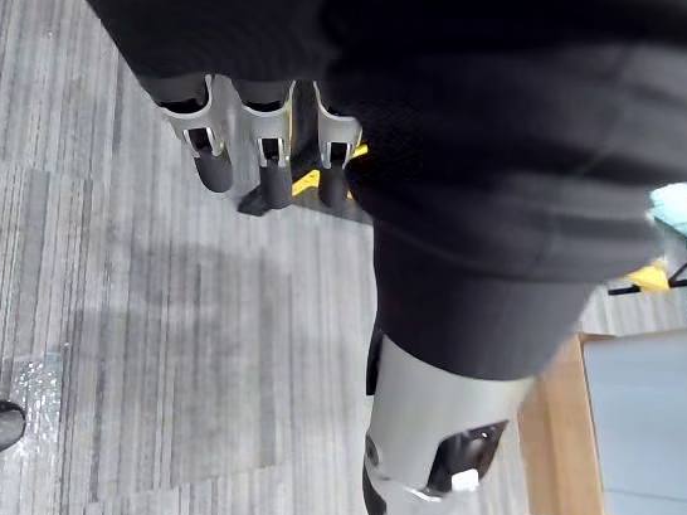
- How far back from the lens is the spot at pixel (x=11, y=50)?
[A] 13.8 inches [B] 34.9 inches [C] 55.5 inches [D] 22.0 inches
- D
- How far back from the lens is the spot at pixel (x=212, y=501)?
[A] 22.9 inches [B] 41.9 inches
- A
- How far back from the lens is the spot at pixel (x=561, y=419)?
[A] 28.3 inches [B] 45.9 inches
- B
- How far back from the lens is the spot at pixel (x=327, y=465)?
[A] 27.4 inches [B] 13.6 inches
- A
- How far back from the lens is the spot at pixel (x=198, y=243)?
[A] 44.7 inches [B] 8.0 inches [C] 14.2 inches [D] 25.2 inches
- D
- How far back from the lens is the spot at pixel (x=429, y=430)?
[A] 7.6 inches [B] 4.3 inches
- B
